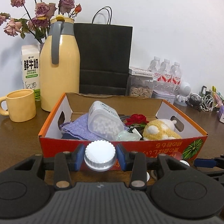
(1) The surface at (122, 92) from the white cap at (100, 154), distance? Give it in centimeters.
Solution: About 42.7 cm
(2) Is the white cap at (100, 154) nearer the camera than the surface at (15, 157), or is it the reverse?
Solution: The white cap at (100, 154)
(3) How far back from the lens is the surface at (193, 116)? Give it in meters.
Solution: About 0.521 m
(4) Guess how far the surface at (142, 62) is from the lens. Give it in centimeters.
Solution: About 61.4 cm
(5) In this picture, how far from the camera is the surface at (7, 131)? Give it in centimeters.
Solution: About 25.6 cm
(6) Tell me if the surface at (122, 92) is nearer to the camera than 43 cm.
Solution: No
